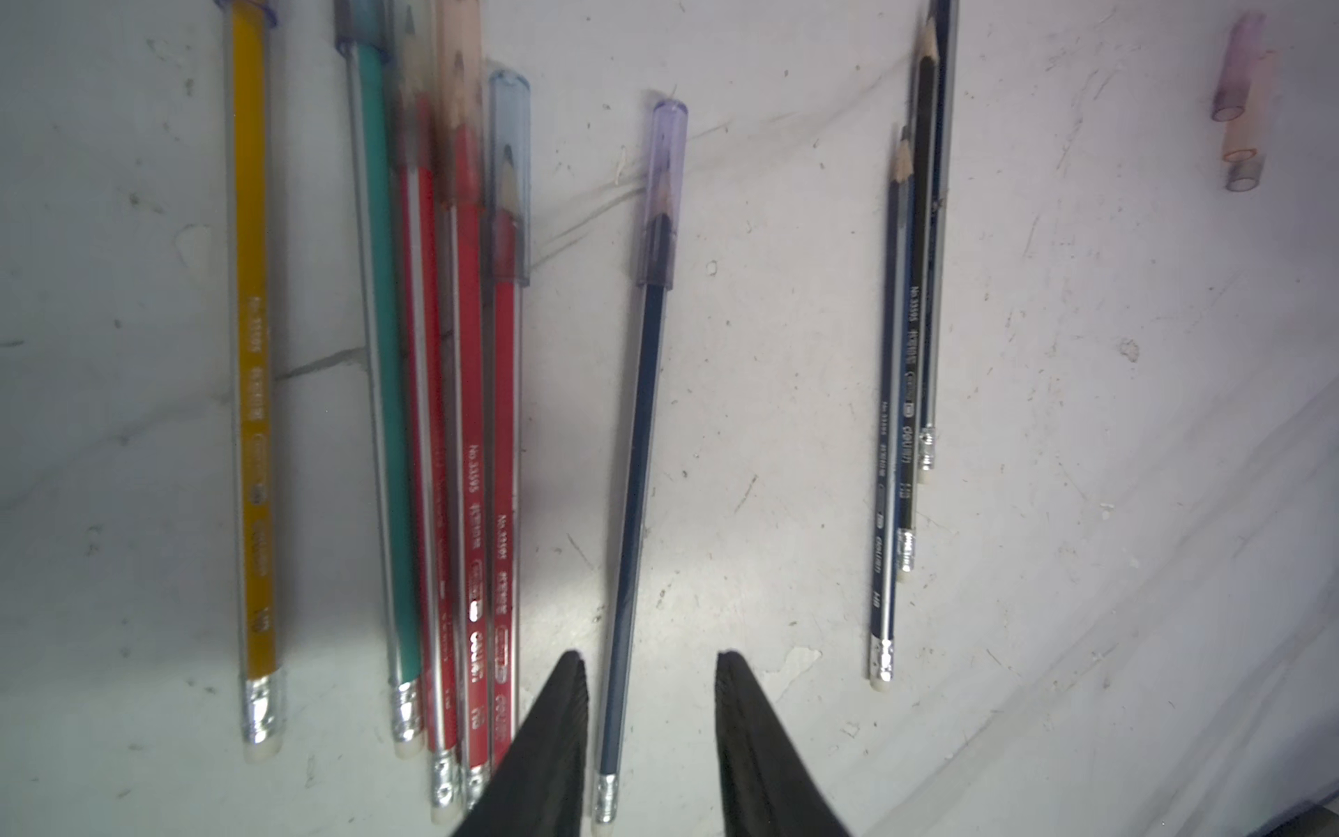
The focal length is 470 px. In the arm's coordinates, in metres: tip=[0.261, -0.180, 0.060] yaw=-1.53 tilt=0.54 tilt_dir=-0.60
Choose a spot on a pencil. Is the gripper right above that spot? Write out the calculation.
Pencil: at (244, 85)
Where the gripper would land: (605, 587)
Error right in the image ≈ -0.078 m
Error up in the image ≈ 0.114 m
Image right, in the arm's axes = (cos(yaw), sin(yaw)) = (cos(-1.53), sin(-1.53)) = (0.041, -0.999)
Image up, in the arm's axes = (-sin(yaw), cos(yaw)) = (0.999, 0.041)
Move = error right × image right + error up × image up = -0.078 × (0.041, -0.999) + 0.114 × (0.999, 0.041) = (0.111, 0.083) m
Goal = tip + move = (0.261, -0.180) + (0.111, 0.083) = (0.372, -0.097) m
Distance to move = √(0.111² + 0.083²) = 0.139 m
Lined up (within 0.02 m)? 0.139 ≥ 0.02, so no
